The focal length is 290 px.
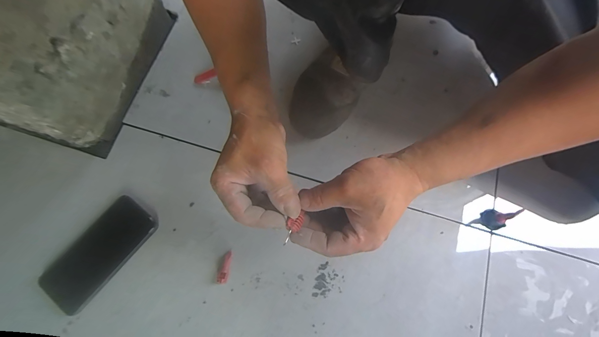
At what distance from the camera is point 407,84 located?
0.508m

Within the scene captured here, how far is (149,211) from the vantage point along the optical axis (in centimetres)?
43.1

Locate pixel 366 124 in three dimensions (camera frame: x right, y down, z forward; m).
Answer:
(0.113, -0.074, 0.485)

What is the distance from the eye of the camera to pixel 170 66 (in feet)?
1.698

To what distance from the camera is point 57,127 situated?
0.390m

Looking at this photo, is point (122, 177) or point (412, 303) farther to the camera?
point (122, 177)

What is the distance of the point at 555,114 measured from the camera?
0.217 metres

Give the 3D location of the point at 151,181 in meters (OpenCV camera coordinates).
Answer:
(-0.233, 0.020, 0.449)

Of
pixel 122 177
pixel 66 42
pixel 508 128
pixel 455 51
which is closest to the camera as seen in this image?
pixel 508 128

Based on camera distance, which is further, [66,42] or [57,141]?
[57,141]

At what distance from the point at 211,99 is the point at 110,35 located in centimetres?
16.5

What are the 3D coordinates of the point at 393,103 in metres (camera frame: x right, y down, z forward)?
(0.165, -0.115, 0.501)

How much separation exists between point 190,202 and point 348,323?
292 mm

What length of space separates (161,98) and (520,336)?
659mm

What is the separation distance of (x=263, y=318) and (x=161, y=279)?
0.523 feet

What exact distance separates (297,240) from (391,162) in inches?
4.42

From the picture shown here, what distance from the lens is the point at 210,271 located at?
1.369 ft

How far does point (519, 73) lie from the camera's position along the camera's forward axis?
263 mm

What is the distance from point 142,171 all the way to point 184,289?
7.71 inches

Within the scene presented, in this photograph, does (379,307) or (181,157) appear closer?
(379,307)

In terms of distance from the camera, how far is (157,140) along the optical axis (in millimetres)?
474

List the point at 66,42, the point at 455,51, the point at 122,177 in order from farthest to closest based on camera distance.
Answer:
the point at 455,51, the point at 122,177, the point at 66,42

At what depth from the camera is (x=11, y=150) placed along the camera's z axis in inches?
18.89
